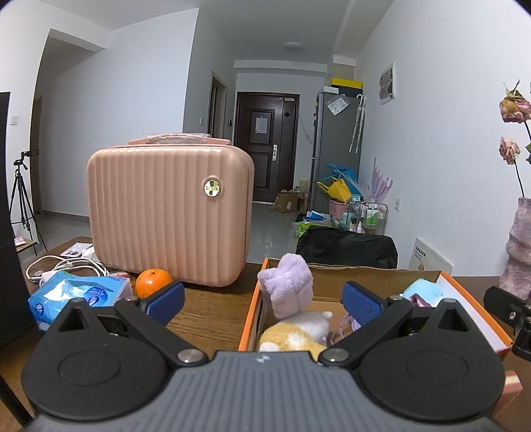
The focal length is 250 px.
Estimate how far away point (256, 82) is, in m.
4.175
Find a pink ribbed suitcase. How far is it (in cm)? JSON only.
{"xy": [172, 207], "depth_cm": 36.6}
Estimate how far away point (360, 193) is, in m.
2.191
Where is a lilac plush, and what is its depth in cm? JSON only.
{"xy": [288, 282], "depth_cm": 24.8}
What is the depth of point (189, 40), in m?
2.118
